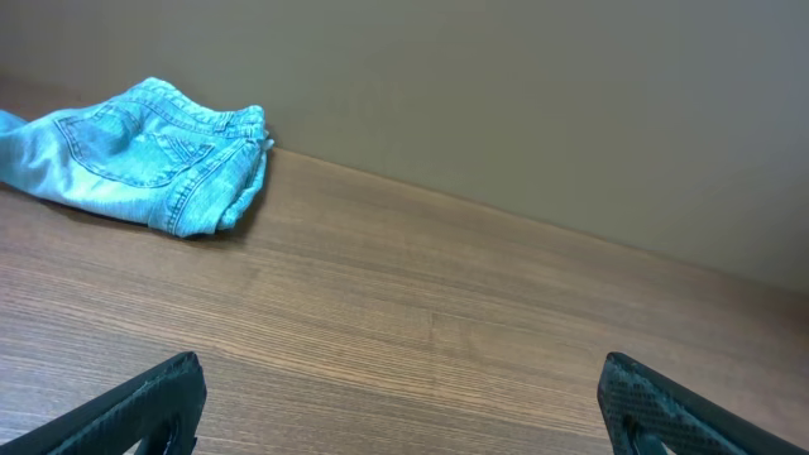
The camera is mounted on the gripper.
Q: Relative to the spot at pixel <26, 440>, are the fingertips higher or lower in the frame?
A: higher
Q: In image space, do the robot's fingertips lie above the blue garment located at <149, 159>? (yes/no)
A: no
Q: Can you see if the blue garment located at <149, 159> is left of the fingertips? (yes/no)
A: yes
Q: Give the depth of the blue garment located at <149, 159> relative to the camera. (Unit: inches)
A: 16.7 inches
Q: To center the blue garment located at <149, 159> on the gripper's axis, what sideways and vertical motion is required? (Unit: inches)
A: left: 10.5 inches; down: 2.0 inches
